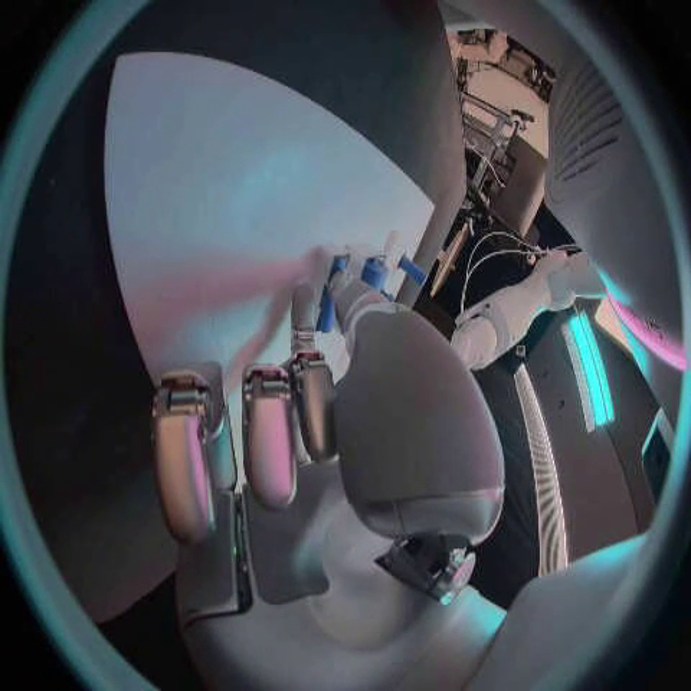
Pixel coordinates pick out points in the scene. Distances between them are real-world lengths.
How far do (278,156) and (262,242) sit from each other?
0.04 meters

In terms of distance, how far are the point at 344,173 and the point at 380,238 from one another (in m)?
0.09

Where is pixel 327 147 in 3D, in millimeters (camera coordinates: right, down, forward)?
(-7, -87, 85)

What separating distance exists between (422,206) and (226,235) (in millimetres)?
270

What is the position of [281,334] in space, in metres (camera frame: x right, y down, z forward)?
(-0.045, -0.006, 0.142)

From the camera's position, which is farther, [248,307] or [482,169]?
[482,169]

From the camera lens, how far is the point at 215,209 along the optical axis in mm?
61

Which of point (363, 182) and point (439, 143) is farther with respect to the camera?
point (439, 143)

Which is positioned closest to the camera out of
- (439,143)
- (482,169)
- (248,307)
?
(248,307)

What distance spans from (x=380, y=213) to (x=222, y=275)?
0.476 feet

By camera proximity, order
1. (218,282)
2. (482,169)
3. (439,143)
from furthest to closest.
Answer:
(482,169)
(439,143)
(218,282)

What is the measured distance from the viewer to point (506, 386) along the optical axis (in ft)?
6.60

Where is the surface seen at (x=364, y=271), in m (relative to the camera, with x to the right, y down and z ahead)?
(0.020, -0.049, 0.153)

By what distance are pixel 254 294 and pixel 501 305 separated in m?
0.47

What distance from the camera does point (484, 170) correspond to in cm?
86.3

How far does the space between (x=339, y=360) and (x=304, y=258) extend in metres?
0.18

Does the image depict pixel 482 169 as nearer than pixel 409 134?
No

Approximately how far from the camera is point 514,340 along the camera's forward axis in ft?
1.06

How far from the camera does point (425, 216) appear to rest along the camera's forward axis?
0.28 metres

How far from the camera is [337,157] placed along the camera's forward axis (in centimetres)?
9.4

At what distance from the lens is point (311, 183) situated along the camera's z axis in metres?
0.09

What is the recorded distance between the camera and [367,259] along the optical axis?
15.2 centimetres

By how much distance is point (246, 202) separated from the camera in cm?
7.1
